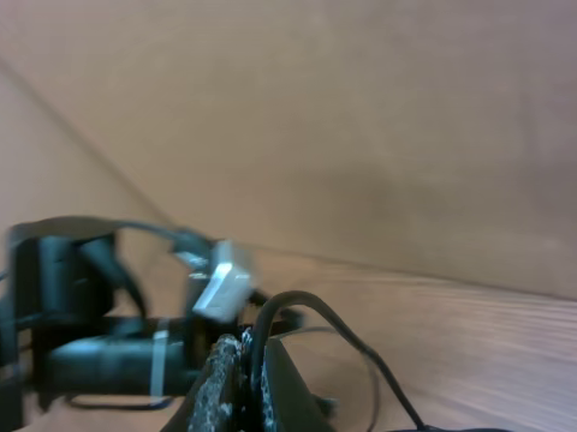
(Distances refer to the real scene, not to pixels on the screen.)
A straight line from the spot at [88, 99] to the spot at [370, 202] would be 52.2 cm long.
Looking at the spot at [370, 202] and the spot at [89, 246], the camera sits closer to the spot at [89, 246].
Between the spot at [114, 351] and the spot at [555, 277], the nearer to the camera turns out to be the spot at [114, 351].
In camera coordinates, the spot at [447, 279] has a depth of 59.7 cm.
